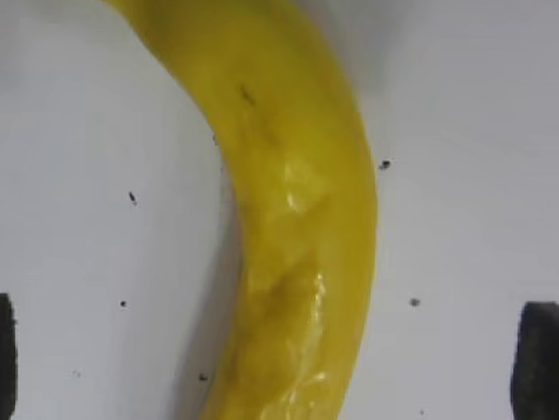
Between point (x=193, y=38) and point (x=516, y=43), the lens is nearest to point (x=193, y=38).
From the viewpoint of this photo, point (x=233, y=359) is 18.0 centimetres away.
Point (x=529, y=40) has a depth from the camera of 19.3 centimetres.
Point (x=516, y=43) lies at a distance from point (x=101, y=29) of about 11.2 centimetres.
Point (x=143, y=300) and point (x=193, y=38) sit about 8.4 centimetres from each other.
